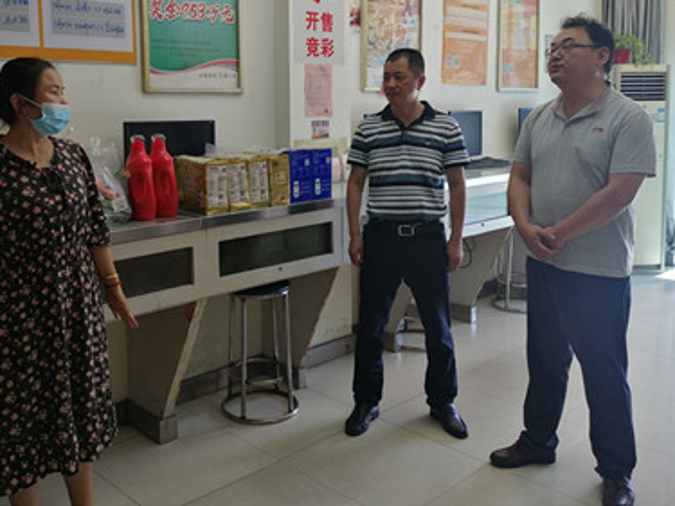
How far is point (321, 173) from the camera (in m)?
3.251
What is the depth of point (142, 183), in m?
2.718
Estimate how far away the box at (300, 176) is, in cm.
323.0
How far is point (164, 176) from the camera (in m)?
2.782
